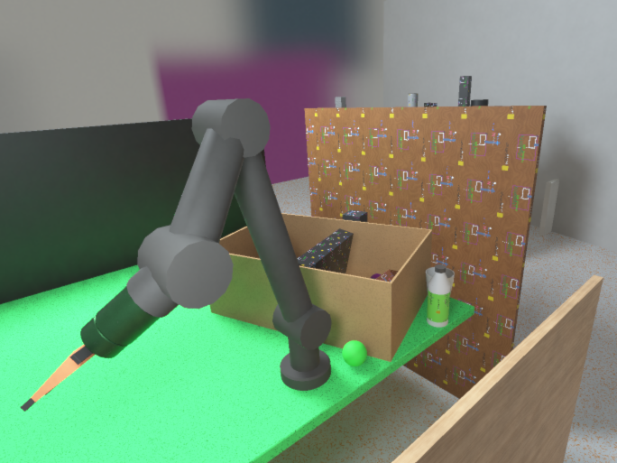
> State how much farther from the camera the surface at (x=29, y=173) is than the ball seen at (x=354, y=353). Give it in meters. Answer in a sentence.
It's 0.456 m deeper.
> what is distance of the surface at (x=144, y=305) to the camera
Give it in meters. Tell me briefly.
Close to 0.522 m.
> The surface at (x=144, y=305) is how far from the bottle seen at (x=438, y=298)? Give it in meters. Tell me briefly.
Approximately 0.792 m.
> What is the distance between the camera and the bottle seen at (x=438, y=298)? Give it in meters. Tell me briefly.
1.057 m, roughly.
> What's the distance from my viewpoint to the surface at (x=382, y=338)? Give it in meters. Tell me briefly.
0.951 m from the camera.
